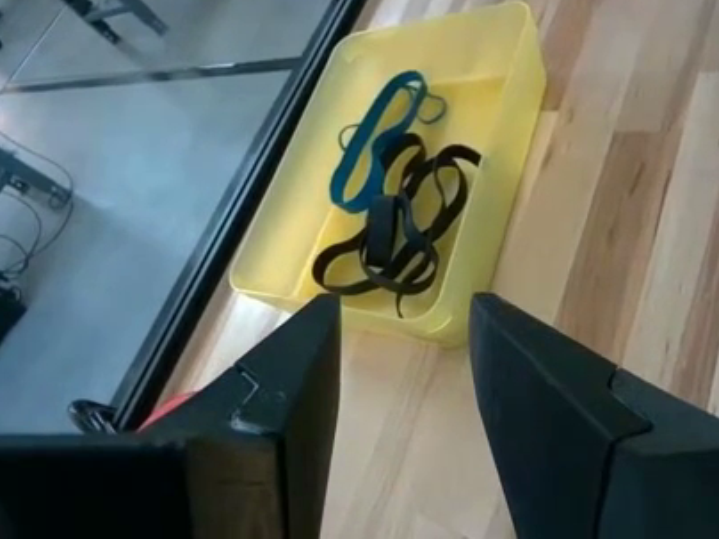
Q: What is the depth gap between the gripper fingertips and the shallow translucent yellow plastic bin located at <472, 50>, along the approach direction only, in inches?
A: 15.9
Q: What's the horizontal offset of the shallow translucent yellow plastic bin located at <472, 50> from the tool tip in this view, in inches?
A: right by 3.1
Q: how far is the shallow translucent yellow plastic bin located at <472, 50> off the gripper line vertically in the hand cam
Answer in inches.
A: up by 1.1
